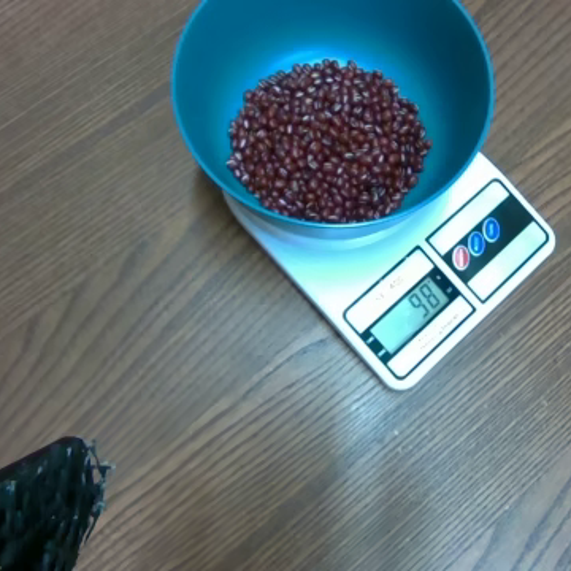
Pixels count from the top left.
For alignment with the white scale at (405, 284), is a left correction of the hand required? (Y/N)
N.
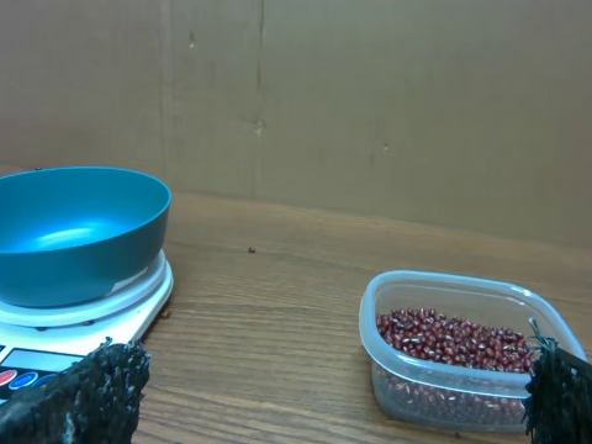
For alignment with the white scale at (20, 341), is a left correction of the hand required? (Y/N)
Y.
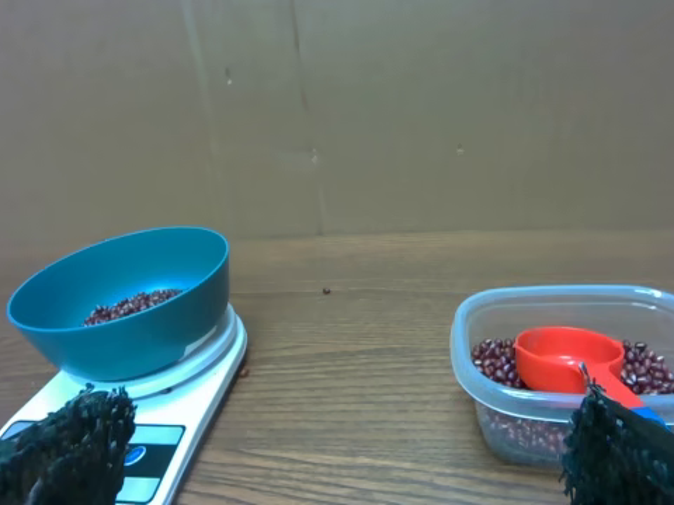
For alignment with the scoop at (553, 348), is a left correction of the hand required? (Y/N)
N.
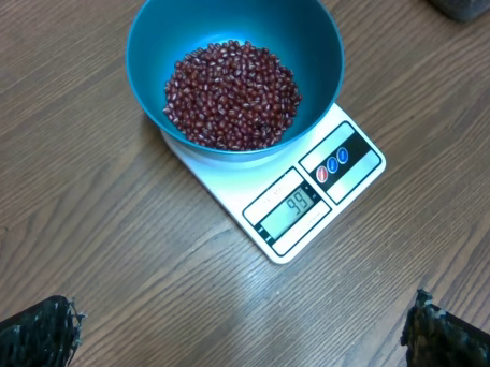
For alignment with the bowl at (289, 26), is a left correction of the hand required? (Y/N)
N.
